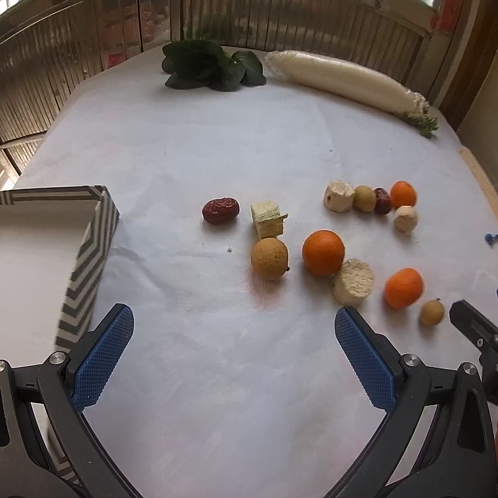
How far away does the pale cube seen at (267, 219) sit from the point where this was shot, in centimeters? It's roughly 16.5 cm from the lens.
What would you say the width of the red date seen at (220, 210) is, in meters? It's about 0.019 m across.
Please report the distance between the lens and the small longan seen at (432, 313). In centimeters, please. It's about 14.2 cm away.
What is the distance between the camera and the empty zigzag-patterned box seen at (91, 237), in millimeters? The camera is 146 mm from the empty zigzag-patterned box seen at (91, 237).
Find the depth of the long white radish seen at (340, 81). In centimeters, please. It's 31.2 cm away.
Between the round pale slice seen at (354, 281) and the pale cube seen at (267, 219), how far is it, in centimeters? I get 7.5 cm.
